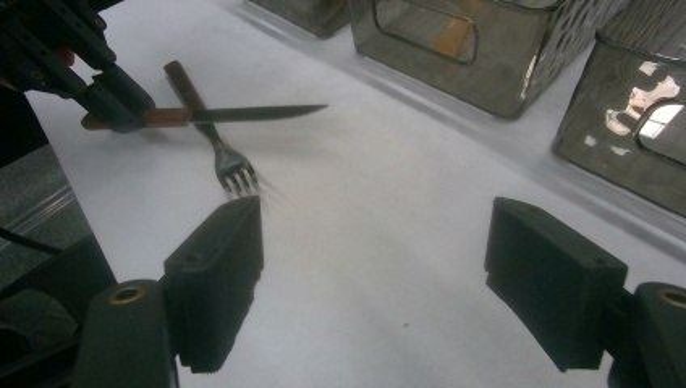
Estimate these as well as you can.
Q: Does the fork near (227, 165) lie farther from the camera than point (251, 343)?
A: Yes.
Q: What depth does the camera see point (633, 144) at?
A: 17.1 cm.
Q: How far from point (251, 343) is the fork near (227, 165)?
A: 12.5 cm.
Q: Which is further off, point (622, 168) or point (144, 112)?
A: Point (144, 112).
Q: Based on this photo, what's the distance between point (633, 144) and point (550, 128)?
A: 5.7 cm.
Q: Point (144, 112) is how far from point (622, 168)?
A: 31.3 cm.
